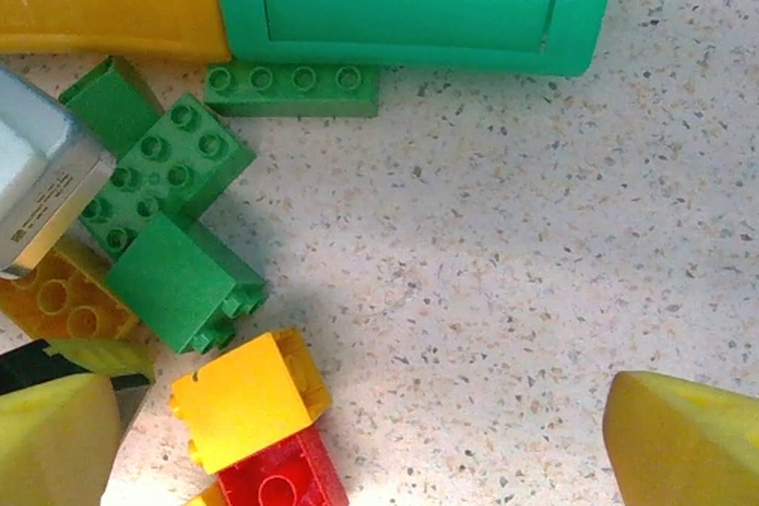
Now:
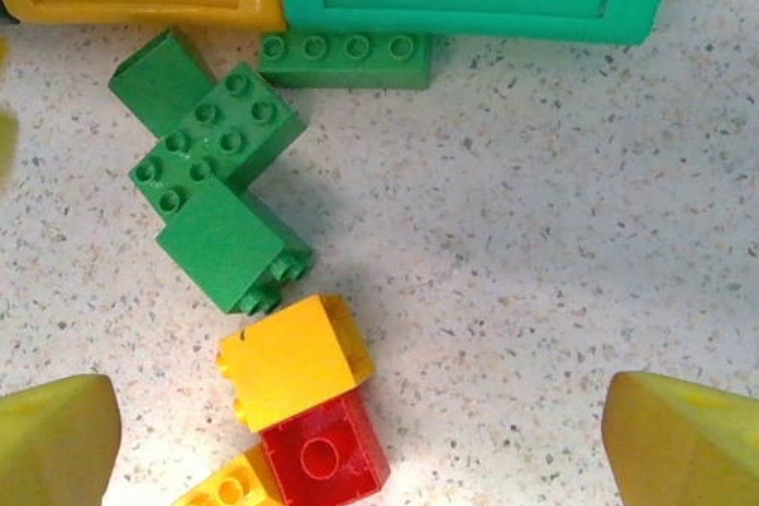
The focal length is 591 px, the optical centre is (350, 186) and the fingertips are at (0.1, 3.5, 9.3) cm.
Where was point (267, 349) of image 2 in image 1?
[220, 389]
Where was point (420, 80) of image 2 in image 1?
[368, 109]
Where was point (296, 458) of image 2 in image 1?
[254, 497]
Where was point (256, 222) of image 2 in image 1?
[206, 260]
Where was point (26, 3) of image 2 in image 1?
out of view
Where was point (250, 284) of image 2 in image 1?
[202, 323]
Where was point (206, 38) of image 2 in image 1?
[151, 66]
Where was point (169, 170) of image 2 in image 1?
[115, 206]
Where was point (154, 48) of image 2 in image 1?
[96, 79]
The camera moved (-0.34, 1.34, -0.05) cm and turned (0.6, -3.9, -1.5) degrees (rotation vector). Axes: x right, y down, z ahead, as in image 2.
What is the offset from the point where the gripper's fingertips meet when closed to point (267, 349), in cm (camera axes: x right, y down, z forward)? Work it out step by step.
Match in image 1: (220, 389)
Lens distortion: small
Corrected for the turn = (220, 389) rotated by (-0.6, 3.9, 1.5) degrees = (256, 390)
Disparity in y = 390 − 349 = 41 px
Pixels from centre = 390 − 186 = 204 px
Depth = (focal length × move down − pixels from centre × move ahead) ÷ disparity = (591 × 1.34 − 204 × (-0.05)) ÷ 41 = (791.94 − (-10.2)) ÷ 41 = 802.14 ÷ 41 = 19.6 cm
Right of the camera = (x − centre x) × depth ÷ focal length = (267 − 350) × 19.6 ÷ 591 = -2.8 cm
Down from the camera = (y − centre y) × depth ÷ focal length = (349 − 186) × 19.6 ÷ 591 = 5.4 cm
From the fingertips = (right, down, depth) − fingertips = (-2.8, 5.4, 19.6) − (0.1, 3.5, 9.3) = (-2.9, 1.9, 10.3) cm
Between the fingers? no
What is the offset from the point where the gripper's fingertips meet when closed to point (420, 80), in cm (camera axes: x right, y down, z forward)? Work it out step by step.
Match in image 1: (368, 109)
Lens distortion: small
Corrected for the turn = (368, 109) rotated by (-0.6, 3.9, 1.5) degrees = (410, 116)
Disparity in y = 116 − 80 = 36 px
Pixels from centre = 116 − 186 = -70 px
Depth = (focal length × move down − pixels from centre × move ahead) ÷ disparity = (591 × 1.34 − (-70) × (-0.05)) ÷ 36 = (791.94 − 3.5) ÷ 36 = 788.44 ÷ 36 = 21.9 cm
Right of the camera = (x − centre x) × depth ÷ focal length = (420 − 350) × 21.9 ÷ 591 = 2.6 cm
Down from the camera = (y − centre y) × depth ÷ focal length = (80 − 186) × 21.9 ÷ 591 = -3.9 cm
From the fingertips = (right, down, depth) − fingertips = (2.6, -3.9, 21.9) − (0.1, 3.5, 9.3) = (2.5, -7.4, 12.6) cm
Between the fingers? no
